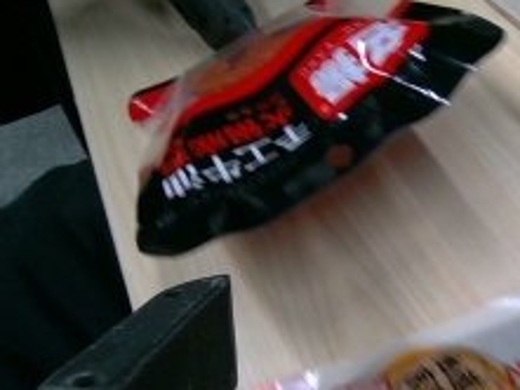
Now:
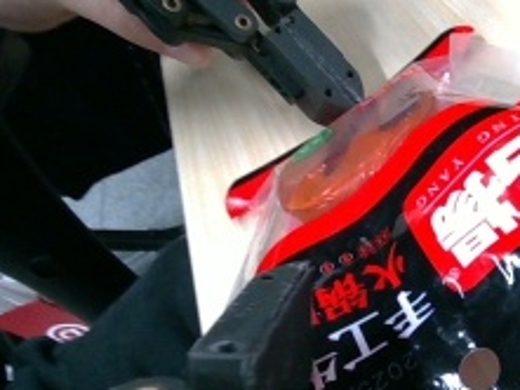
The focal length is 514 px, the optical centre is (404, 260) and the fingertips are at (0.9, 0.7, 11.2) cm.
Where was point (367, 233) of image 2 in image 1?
[262, 96]
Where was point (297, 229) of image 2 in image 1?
[207, 99]
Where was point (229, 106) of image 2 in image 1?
[128, 41]
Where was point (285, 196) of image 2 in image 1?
[196, 88]
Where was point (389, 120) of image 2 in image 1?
[277, 33]
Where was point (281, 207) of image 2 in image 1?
[188, 94]
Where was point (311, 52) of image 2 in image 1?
out of view
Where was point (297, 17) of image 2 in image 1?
out of view
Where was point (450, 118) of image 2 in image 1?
[324, 23]
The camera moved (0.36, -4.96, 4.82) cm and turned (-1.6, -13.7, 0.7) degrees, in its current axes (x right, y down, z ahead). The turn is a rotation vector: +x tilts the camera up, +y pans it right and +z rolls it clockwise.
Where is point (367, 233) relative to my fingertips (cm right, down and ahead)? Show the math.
In image 1: (262, 96)
Lens distortion: small
With the camera's turn undone = (262, 96) rotated by (1.6, 13.7, -0.7) degrees = (386, 87)
Parallax in y = 87 - 233 = -146 px
Pixels from centre = 87 - 260 = -173 px
Depth = (focal length · move down - pixels from centre · move ahead) / parallax = (514 · (-4.96) - (-173) · 4.82) / (-146) = (-2549.44 - (-833.86)) / (-146) = -1715.58 / (-146) = 11.8 cm
Right of the camera = (x - centre x) · depth / focal length = (367 - 404) · 11.8 / 514 = -0.8 cm
Down from the camera = (y - centre y) · depth / focal length = (233 - 260) · 11.8 / 514 = -0.6 cm
From the fingertips = (right, down, depth) - fingertips = (-0.8, -0.6, 11.8) - (0.9, 0.7, 11.2) = (-1.7, -1.3, 0.6) cm
Is that point where the fingertips would close? maybe
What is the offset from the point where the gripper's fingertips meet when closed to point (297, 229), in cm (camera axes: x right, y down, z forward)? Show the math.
In image 1: (207, 99)
Lens distortion: small
With the camera's turn undone = (207, 99) rotated by (1.6, 13.7, -0.7) degrees = (335, 95)
Parallax in y = 95 - 229 = -134 px
Pixels from centre = 95 - 260 = -165 px
Depth = (focal length · move down - pixels from centre · move ahead) / parallax = (514 · (-4.96) - (-165) · 4.82) / (-134) = (-2549.44 - (-795.3)) / (-134) = -1754.14 / (-134) = 13.1 cm
Right of the camera = (x - centre x) · depth / focal length = (297 - 404) · 13.1 / 514 = -2.7 cm
Down from the camera = (y - centre y) · depth / focal length = (229 - 260) · 13.1 / 514 = -0.8 cm
From the fingertips = (right, down, depth) - fingertips = (-2.7, -0.8, 13.1) - (0.9, 0.7, 11.2) = (-3.6, -1.5, 1.9) cm
Is that point where the fingertips would close? no
